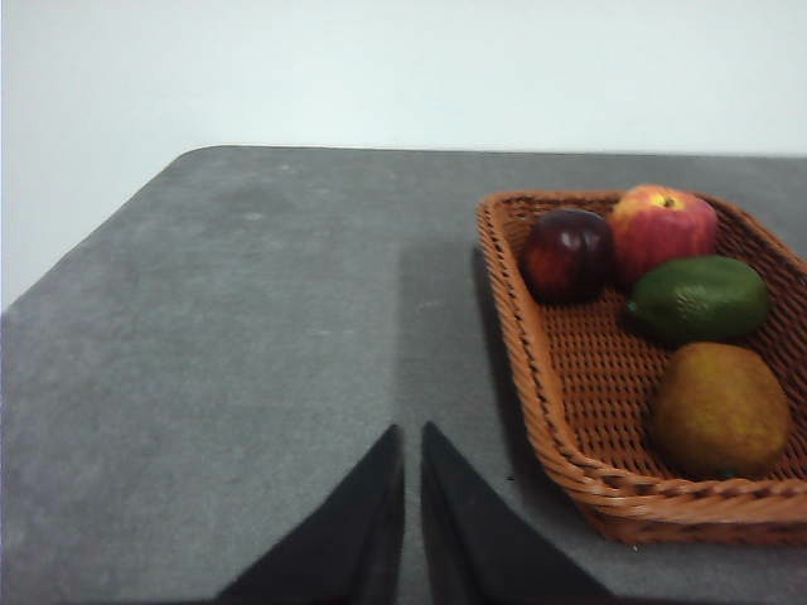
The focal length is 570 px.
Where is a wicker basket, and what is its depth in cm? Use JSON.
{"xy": [555, 415], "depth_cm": 24.0}
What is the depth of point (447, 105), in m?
0.696
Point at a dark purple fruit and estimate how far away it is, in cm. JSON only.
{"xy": [568, 253], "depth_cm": 37.7}
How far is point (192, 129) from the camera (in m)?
0.706
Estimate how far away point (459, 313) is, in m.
0.416
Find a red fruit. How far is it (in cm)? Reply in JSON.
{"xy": [663, 227], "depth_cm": 37.6}
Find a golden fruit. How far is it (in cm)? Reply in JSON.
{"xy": [720, 410], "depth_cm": 25.8}
